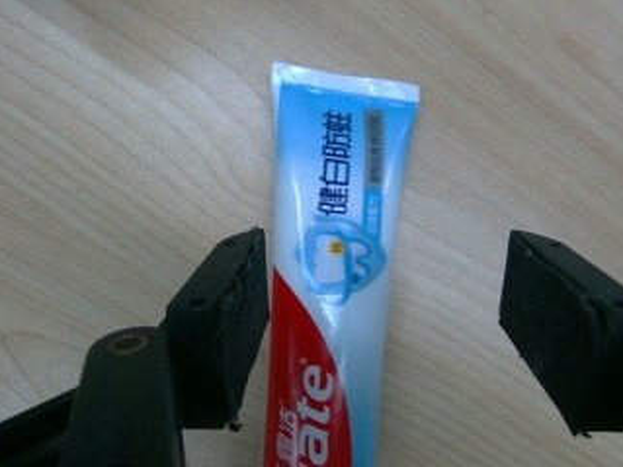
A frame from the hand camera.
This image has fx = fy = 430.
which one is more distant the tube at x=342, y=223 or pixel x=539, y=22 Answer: Pixel x=539, y=22
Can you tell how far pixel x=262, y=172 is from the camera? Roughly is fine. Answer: 172 millimeters
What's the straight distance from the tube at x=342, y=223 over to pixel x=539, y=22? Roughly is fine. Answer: 130 millimeters
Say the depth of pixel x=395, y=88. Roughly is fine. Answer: 168 millimeters
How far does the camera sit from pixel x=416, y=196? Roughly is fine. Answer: 173 millimeters
